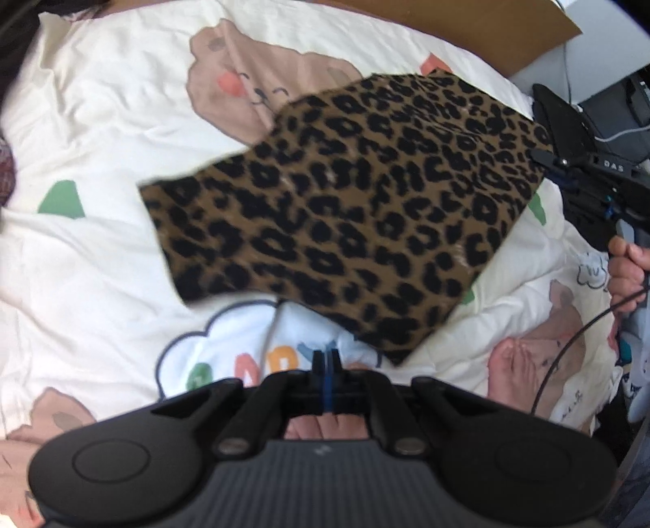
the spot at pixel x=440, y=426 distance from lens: 0.066m
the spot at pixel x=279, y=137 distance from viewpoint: 0.189m
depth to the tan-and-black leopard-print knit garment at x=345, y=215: 0.189m
